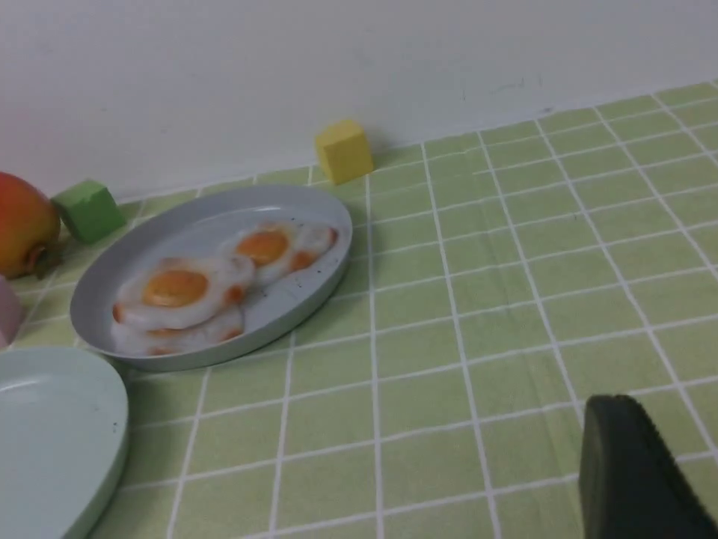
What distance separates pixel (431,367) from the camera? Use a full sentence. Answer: Pixel (431,367) lies at roughly 13.9 inches from the camera.
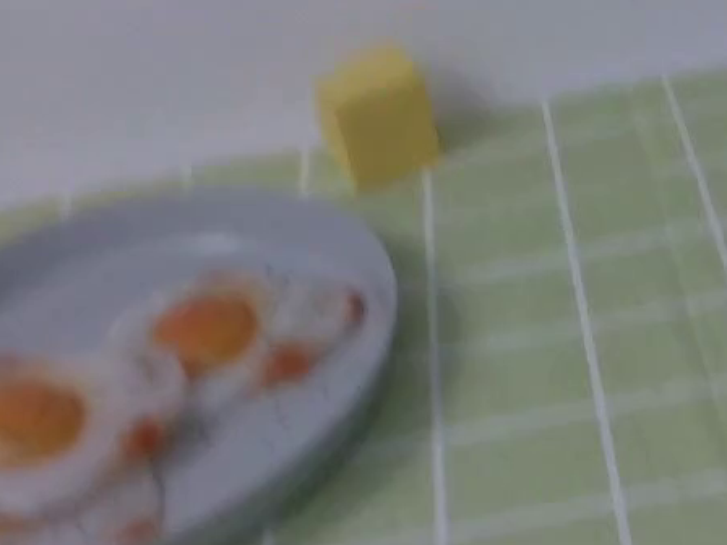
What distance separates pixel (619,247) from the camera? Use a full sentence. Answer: Pixel (619,247) lies at roughly 18.9 inches from the camera.
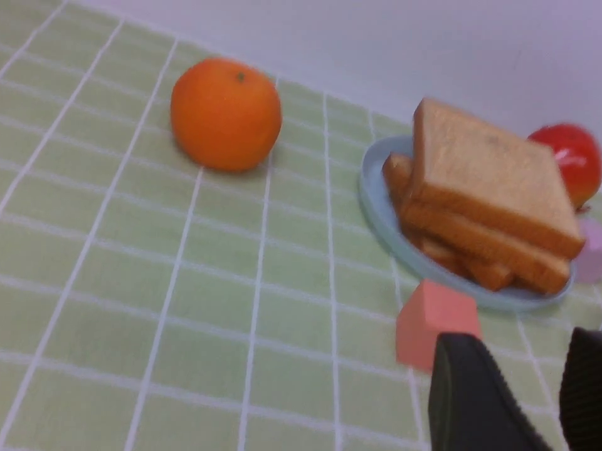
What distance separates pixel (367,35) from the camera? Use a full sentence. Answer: Pixel (367,35) lies at roughly 20.8 inches from the camera.
